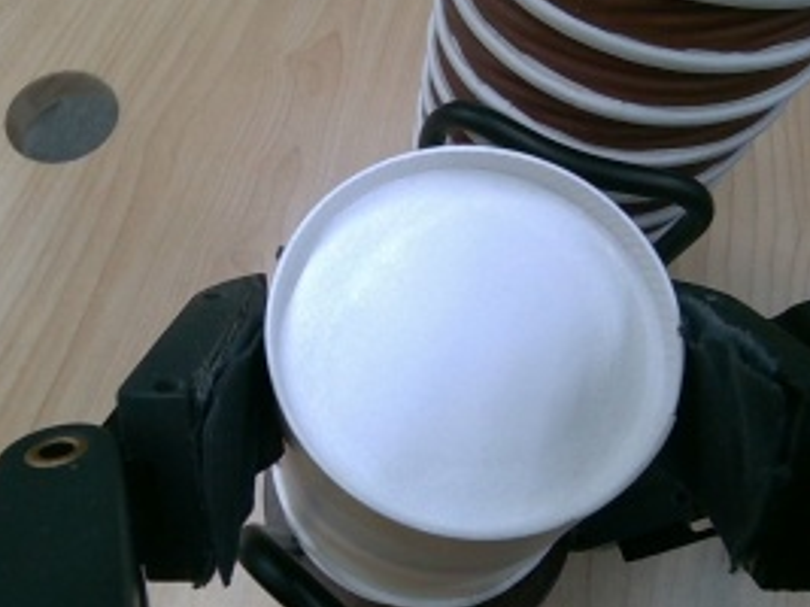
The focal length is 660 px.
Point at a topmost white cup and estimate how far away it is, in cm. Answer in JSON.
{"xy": [474, 344], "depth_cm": 8.8}
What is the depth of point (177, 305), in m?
0.262
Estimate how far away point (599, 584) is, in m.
0.229
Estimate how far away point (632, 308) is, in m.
0.091
